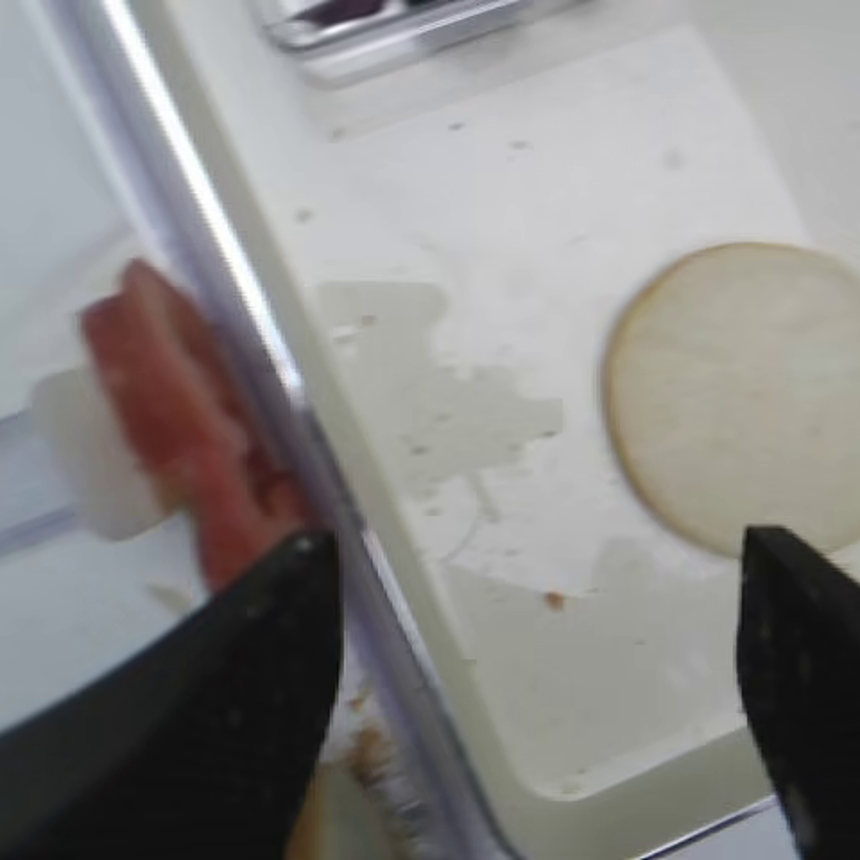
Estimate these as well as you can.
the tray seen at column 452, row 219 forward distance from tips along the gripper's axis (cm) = 14.8
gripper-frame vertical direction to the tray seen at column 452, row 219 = up
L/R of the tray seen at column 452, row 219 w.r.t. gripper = left
